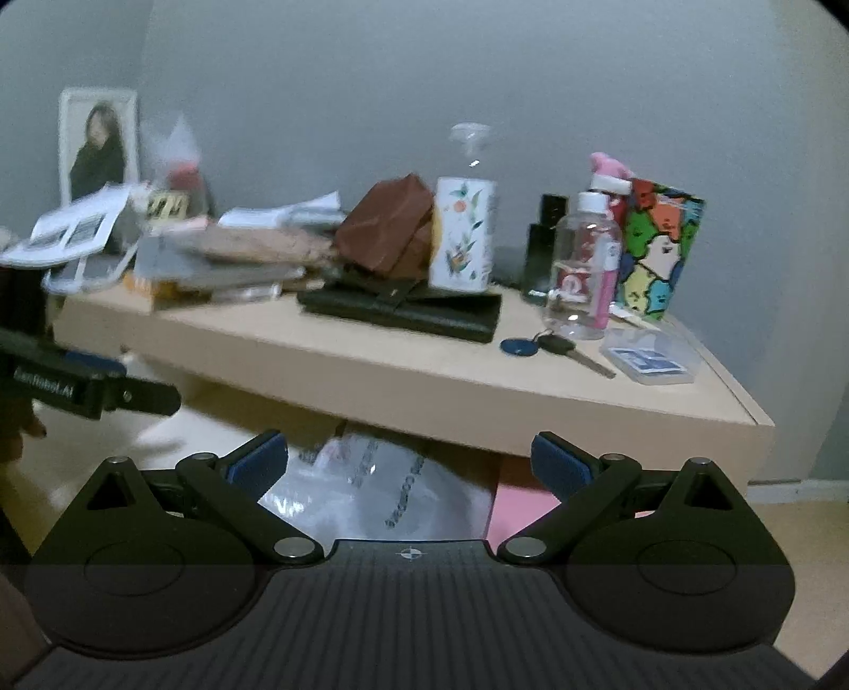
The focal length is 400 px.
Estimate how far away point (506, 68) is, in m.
0.492
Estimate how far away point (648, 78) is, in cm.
42.5
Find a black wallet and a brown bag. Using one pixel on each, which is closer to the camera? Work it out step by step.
Black wallet: pixel (411, 305), depth ≈ 30.8 cm
Brown bag: pixel (384, 235), depth ≈ 38.7 cm
Compare the depths: 30.8 < 38.7
Closer: black wallet
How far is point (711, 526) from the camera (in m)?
0.050
